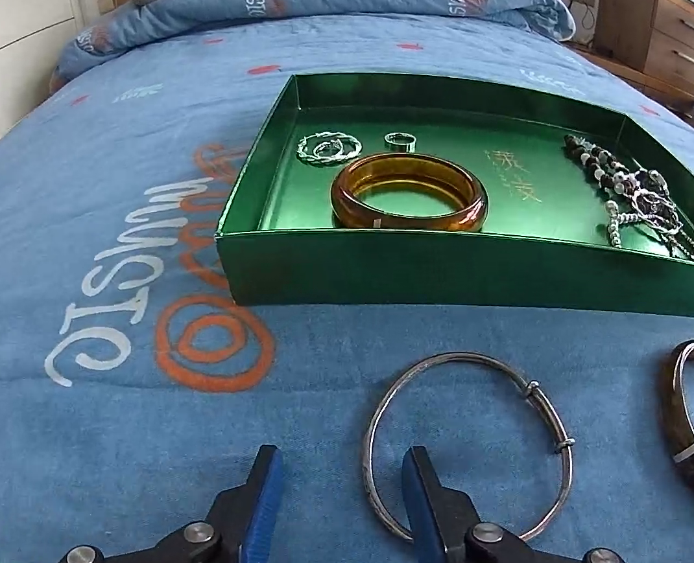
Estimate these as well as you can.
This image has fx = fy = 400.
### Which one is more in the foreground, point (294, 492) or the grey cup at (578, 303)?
I can't answer that: there isn't a grey cup in the photo.

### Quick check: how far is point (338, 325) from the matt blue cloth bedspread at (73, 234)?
Going straight from point (338, 325) to the matt blue cloth bedspread at (73, 234) covers 0.191 meters.

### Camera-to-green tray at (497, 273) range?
The green tray at (497, 273) has a depth from the camera of 0.143 meters.

